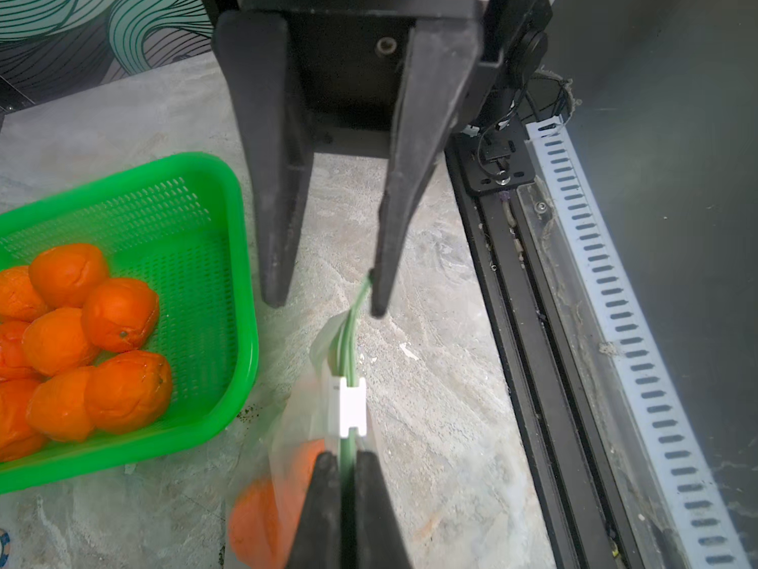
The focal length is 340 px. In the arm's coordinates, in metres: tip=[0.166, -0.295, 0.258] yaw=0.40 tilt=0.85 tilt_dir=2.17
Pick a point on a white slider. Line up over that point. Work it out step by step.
White slider: pixel (348, 407)
Where the gripper would land: (401, 422)
Error right in the picture ≈ 0.003 m
Error up in the picture ≈ 0.014 m
Picture right, in the arm's axes = (cos(yaw), sin(yaw)) = (cos(0.40), sin(0.40)) = (0.921, 0.389)
Picture up, in the arm's axes = (-sin(yaw), cos(yaw)) = (-0.389, 0.921)
Move = error right × picture right + error up × picture up = 0.003 × (0.921, 0.389) + 0.014 × (-0.389, 0.921) = (-0.003, 0.014) m
Goal = tip + move = (0.166, -0.295) + (-0.003, 0.014) = (0.163, -0.281) m
Distance to move = √((-0.003)² + 0.014²) = 0.014 m
Lined up before the move (within 0.02 m)? 0.014 < 0.02, so yes
